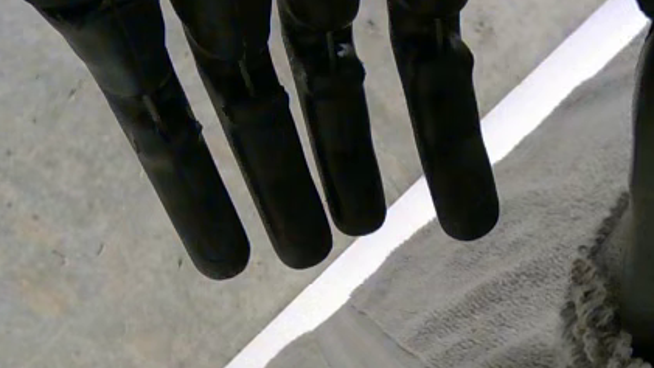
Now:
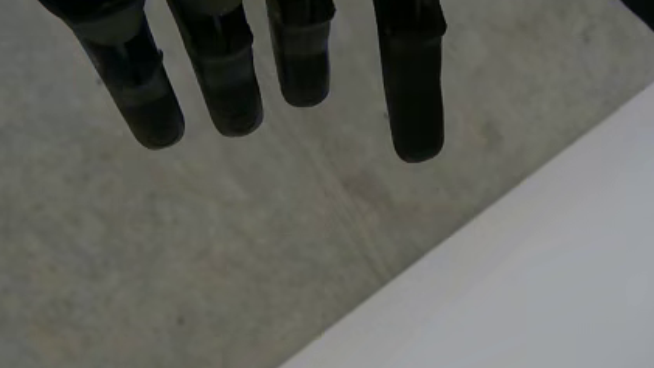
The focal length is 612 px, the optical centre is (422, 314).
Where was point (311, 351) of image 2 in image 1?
[323, 279]
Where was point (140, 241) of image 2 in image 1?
[124, 179]
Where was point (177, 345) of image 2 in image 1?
[180, 288]
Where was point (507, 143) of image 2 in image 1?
[502, 38]
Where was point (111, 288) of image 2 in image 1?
[100, 232]
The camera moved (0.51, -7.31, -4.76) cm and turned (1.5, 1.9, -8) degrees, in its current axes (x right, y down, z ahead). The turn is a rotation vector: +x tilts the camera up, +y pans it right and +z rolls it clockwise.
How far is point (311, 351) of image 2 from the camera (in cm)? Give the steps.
In image 1: (323, 279)
Lens distortion: small
Without the rotation = (323, 279) rotated by (-1.5, -1.9, 8) degrees = (307, 280)
Shift in y = 280 - 351 = -71 px
Pixels from centre = 280 - 314 = -34 px
Depth = (focal length * move down - pixels from centre * move ahead) / shift = (612 * (-7.31) - (-34) * (-4.76)) / (-71) = (-4473.72 - 161.84) / (-71) = -4635.56 / (-71) = 65.3 cm
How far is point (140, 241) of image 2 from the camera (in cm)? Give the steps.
In image 1: (124, 179)
Lens distortion: small
Without the rotation = (124, 179) rotated by (-1.5, -1.9, 8) degrees = (121, 152)
Shift in y = 152 - 241 = -89 px
Pixels from centre = 152 - 314 = -162 px
Depth = (focal length * move down - pixels from centre * move ahead) / shift = (612 * (-7.31) - (-162) * (-4.76)) / (-89) = (-4473.72 - 771.12) / (-89) = -5244.84 / (-89) = 58.9 cm
